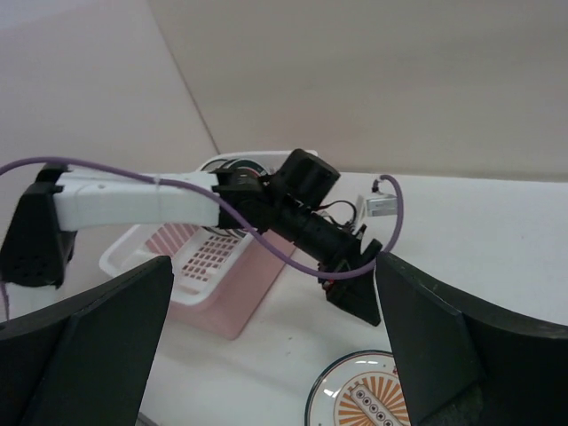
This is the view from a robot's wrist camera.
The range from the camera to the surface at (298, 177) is 0.447 meters.
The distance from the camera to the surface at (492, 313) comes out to 0.080 meters.
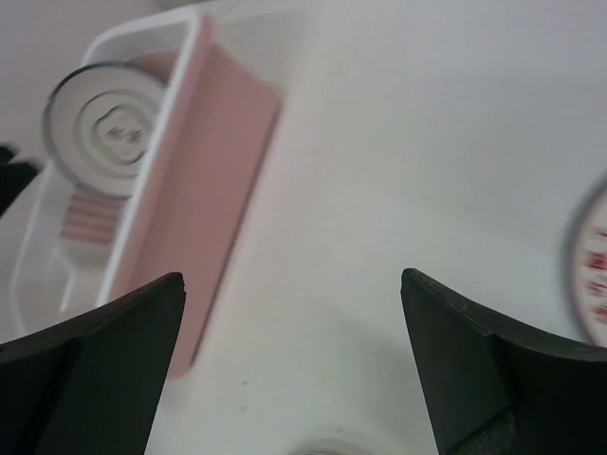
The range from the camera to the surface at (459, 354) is 0.093 meters.
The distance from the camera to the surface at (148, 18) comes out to 0.419 meters.
